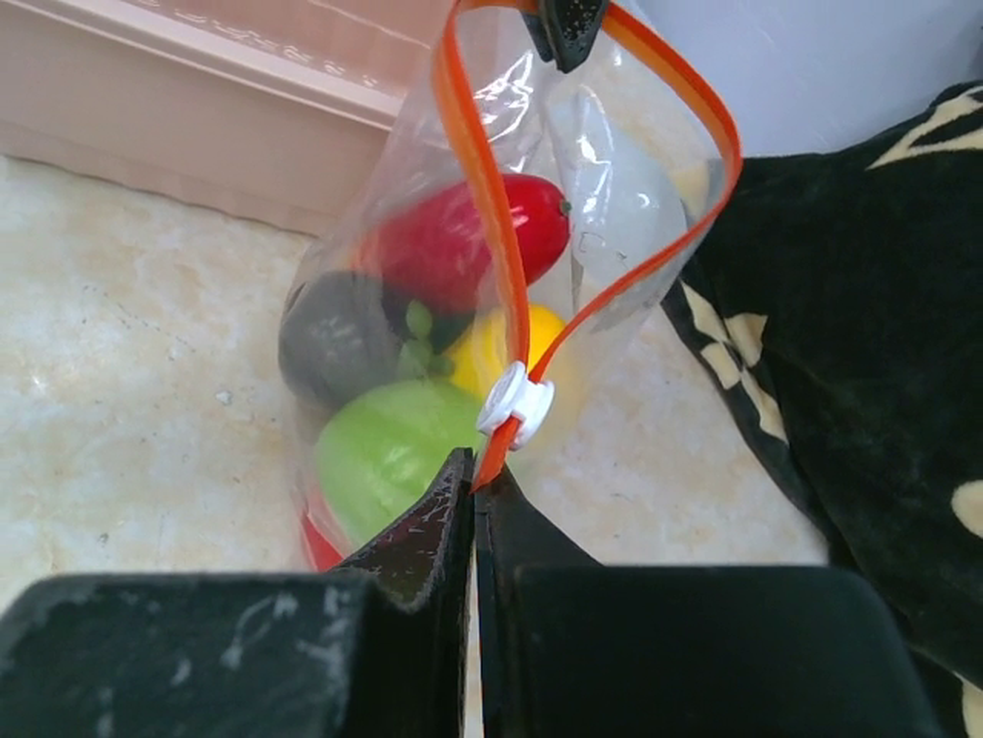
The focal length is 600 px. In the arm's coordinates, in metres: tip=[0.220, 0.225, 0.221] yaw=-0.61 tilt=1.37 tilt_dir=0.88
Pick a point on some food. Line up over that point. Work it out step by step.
Food: at (380, 452)
Where the gripper would land: (476, 455)
Gap right in the image ~ -0.014 m
Gap up in the image ~ 0.012 m
Image right, in the arm's axes = (cos(yaw), sin(yaw)) = (cos(-0.61), sin(-0.61)) = (0.820, -0.573)
Image up, in the arm's axes = (-sin(yaw), cos(yaw)) = (0.573, 0.820)
Move = gap right * image right + gap up * image up = -0.014 * (0.820, -0.573) + 0.012 * (0.573, 0.820) = (-0.005, 0.018) m
New position = tip + move = (0.220, 0.225) + (-0.005, 0.018) = (0.215, 0.243) m
Length of the move = sqrt((-0.005)**2 + 0.018**2) = 0.019 m
Lined up to begin with (within 0.02 m)? 0.019 < 0.02, so yes
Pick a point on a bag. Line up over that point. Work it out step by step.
Bag: at (538, 203)
Where the gripper would land: (476, 455)
Gap right in the image ~ 0.039 m
Gap up in the image ~ 0.125 m
Image right, in the arm's axes = (cos(yaw), sin(yaw)) = (cos(-0.61), sin(-0.61)) = (0.820, -0.573)
Image up, in the arm's axes = (-sin(yaw), cos(yaw)) = (0.573, 0.820)
Move = gap right * image right + gap up * image up = 0.039 * (0.820, -0.573) + 0.125 * (0.573, 0.820) = (0.104, 0.080) m
New position = tip + move = (0.220, 0.225) + (0.104, 0.080) = (0.324, 0.305) m
Length of the move = sqrt(0.104**2 + 0.080**2) = 0.131 m
Lined up to begin with (within 0.02 m)? 0.131 >= 0.02, so no
